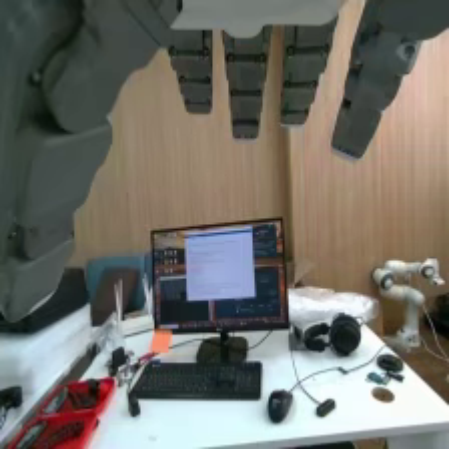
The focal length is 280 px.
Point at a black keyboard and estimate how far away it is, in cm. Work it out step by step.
Location: (157, 381)
Edge pixels: (137, 381), (259, 381)
Size in pixels = 259 - 137 = 122 px
Physical size ≈ 42.8 cm
Distance = focal length * physical size / size in pixels = 280 * 42.8 / 122 = 98.2 cm
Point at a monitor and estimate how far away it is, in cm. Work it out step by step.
Location: (223, 279)
Edge pixels: (153, 291), (285, 284)
Size in pixels = sqrt((285 - 153)^2 + (291 - 284)^2) = 132 px
Physical size ≈ 52.9 cm
Distance = focal length * physical size / size in pixels = 280 * 52.9 / 132 = 112.2 cm
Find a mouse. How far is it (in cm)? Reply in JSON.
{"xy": [279, 403], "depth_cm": 77.6}
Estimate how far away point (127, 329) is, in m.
1.386
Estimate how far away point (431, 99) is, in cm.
260.8
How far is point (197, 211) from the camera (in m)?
2.703
